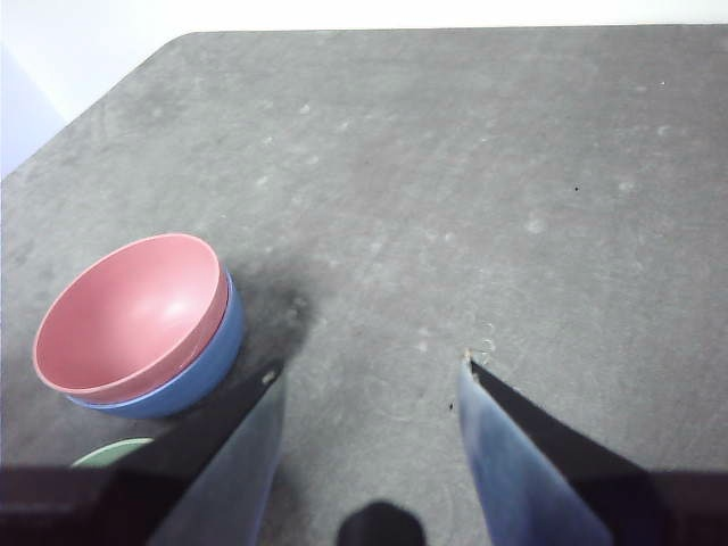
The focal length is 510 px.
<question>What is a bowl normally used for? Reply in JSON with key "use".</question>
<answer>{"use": "holding food or liquids"}</answer>
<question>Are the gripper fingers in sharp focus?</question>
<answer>No, they're blurry</answer>
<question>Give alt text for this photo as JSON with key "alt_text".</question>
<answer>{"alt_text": "A gripper above a grey surface, with a pink bowl nested in a blue one at left and a green rim partly visible below"}</answer>
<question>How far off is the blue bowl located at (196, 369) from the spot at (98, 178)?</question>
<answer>Best guess: 46.6 cm.</answer>
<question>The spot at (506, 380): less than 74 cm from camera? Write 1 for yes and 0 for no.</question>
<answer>1</answer>
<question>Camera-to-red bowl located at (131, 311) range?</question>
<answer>The red bowl located at (131, 311) sits about 45.4 cm away.</answer>
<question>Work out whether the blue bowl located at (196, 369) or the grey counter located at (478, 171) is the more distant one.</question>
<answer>The grey counter lies farther out.</answer>
